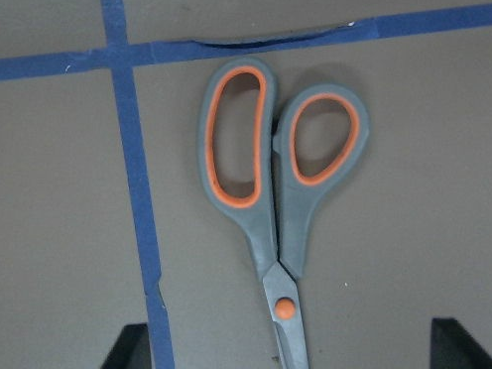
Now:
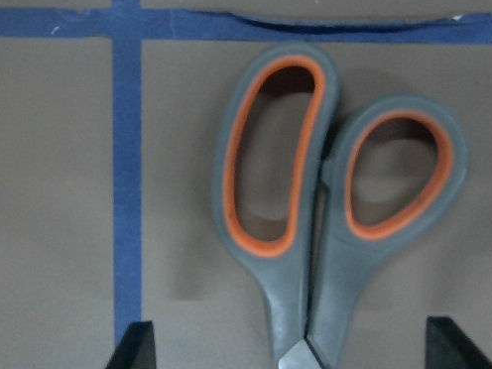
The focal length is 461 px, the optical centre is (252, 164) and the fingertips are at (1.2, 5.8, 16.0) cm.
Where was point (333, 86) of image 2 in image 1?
[272, 84]
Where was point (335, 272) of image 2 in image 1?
[292, 211]
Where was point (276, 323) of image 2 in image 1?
[256, 253]
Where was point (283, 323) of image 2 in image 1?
[261, 252]
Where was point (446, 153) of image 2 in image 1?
[354, 119]
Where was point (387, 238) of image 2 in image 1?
[323, 182]
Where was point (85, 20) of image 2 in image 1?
[89, 58]
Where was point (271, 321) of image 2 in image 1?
[253, 252]
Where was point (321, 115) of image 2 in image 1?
[267, 105]
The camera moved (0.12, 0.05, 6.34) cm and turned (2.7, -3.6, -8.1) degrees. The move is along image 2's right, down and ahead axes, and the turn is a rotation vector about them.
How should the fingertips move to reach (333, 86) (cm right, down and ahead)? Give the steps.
Same point in image 1: (272, 84)
Lens distortion: small
Corrected for the turn = (272, 84) rotated by (-2.7, 3.6, 8.1) degrees = (310, 111)
Shift in y = 111 - 86 = 25 px
Pixels from centre = 111 - 164 = -53 px
Depth = (focal length × move down - pixels from centre × move ahead) / shift = (461 × 0.05 - (-53) × 6.34) / 25 = (23.05 - (-336.02)) / 25 = 359.07 / 25 = 14.4 cm
Right of the camera = (x - centre x) × depth / focal length = (333 - 252) × 14.4 / 461 = 2.5 cm
Down from the camera = (y - centre y) × depth / focal length = (86 - 164) × 14.4 / 461 = -2.4 cm
Offset = (right, down, depth) - fingertips = (2.5, -2.4, 14.4) - (1.2, 5.8, 16.0) = (1.3, -8.2, -1.6) cm
Between the fingers? no
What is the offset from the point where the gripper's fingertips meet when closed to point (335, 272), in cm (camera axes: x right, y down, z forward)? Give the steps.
Same point in image 1: (292, 211)
Lens distortion: small
Corrected for the turn = (292, 211) rotated by (-2.7, 3.6, 8.1) degrees = (313, 241)
Shift in y = 241 - 272 = -31 px
Pixels from centre = 241 - 164 = 77 px
Depth = (focal length × move down - pixels from centre × move ahead) / shift = (461 × 0.05 - 77 × 6.34) / (-31) = (23.05 - 488.18) / (-31) = -465.13 / (-31) = 15.0 cm
Right of the camera = (x - centre x) × depth / focal length = (335 - 252) × 15.0 / 461 = 2.7 cm
Down from the camera = (y - centre y) × depth / focal length = (272 - 164) × 15.0 / 461 = 3.5 cm
Offset = (right, down, depth) - fingertips = (2.7, 3.5, 15.0) - (1.2, 5.8, 16.0) = (1.5, -2.3, -1.0) cm
Between the fingers? no
